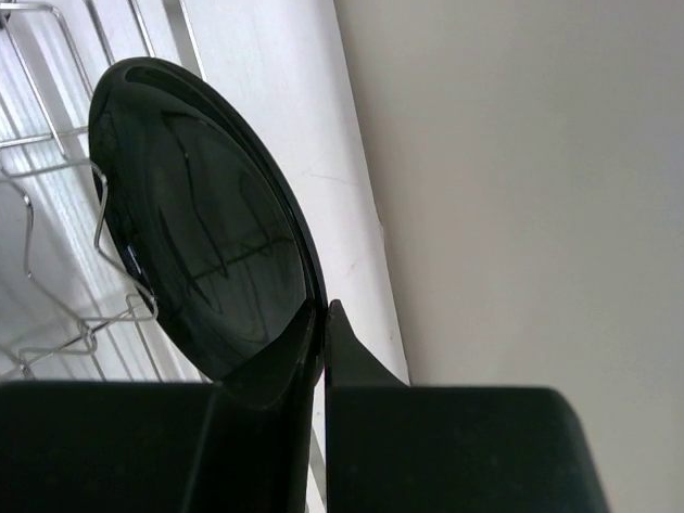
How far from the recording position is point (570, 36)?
0.350 metres

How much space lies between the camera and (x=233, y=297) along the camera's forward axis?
0.184 m

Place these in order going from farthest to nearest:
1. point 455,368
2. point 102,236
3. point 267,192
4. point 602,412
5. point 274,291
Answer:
point 455,368, point 602,412, point 102,236, point 274,291, point 267,192

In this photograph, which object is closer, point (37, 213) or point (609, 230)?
point (37, 213)

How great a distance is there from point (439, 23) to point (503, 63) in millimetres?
74

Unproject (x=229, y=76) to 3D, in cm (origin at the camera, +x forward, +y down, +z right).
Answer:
(34.3, -14.6, -9.1)

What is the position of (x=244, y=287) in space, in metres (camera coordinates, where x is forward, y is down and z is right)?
(0.177, 0.013, -0.041)

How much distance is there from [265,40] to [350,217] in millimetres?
197

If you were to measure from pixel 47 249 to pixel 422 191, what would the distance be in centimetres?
37.0

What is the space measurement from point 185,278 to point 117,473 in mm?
174

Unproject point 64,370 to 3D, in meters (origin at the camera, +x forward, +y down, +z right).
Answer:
(0.256, 0.070, -0.170)

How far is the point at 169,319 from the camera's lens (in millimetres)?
209

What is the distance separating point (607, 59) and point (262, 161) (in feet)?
1.118

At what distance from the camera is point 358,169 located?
49.3cm

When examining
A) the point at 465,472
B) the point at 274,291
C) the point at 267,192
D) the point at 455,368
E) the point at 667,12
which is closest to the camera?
the point at 465,472

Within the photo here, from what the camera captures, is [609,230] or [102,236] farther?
[609,230]

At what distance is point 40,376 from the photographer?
24.7cm

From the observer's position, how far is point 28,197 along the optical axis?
0.781 ft

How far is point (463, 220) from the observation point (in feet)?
1.572

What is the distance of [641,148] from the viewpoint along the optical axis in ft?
1.160

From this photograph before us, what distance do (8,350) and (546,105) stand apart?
0.441 m

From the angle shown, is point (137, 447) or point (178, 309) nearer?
point (137, 447)

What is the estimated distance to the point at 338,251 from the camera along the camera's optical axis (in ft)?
1.528
